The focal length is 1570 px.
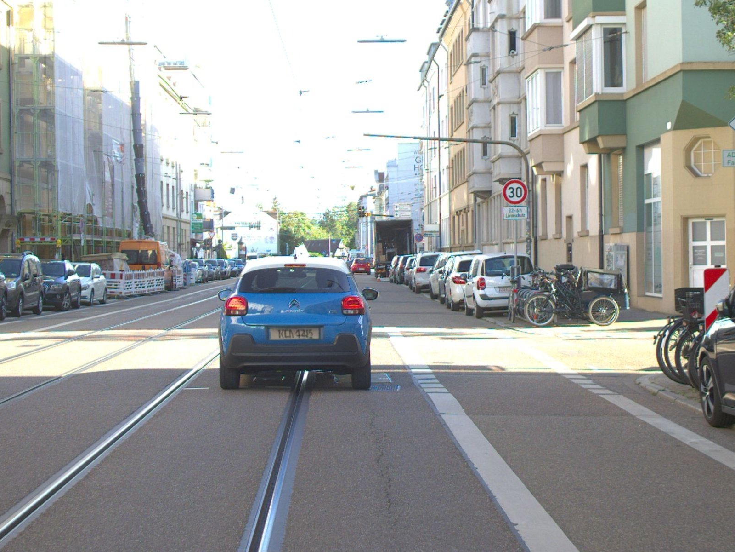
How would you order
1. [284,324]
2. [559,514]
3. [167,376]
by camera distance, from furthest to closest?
[167,376] → [284,324] → [559,514]

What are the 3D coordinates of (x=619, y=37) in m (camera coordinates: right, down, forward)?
(6.29, -5.92, 39.33)

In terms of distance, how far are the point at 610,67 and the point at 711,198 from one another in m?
6.89

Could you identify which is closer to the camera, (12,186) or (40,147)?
(12,186)

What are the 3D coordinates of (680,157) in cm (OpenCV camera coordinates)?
(685, -259, 3456)

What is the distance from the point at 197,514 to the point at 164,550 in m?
1.16

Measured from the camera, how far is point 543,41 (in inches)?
2048

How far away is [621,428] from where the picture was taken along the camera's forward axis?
14.2m

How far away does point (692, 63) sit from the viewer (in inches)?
1314

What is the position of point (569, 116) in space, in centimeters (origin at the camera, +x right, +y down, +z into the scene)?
(644, -505, 5018)

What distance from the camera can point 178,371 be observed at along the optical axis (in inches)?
821

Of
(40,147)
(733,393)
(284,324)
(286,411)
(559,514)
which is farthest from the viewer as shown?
(40,147)

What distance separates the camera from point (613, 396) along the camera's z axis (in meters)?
17.1

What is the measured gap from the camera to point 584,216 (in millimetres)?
49837

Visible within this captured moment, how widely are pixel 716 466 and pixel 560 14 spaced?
39767 mm

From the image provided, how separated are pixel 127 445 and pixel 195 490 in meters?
2.85

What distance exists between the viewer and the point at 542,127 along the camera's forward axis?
52.9 meters

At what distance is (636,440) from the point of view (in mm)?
13363

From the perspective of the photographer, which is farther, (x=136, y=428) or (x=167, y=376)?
(x=167, y=376)

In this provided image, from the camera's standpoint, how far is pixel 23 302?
142 feet

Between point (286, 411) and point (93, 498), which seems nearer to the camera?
point (93, 498)

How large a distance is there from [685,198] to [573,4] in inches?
682

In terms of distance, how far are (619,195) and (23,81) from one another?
1102 inches
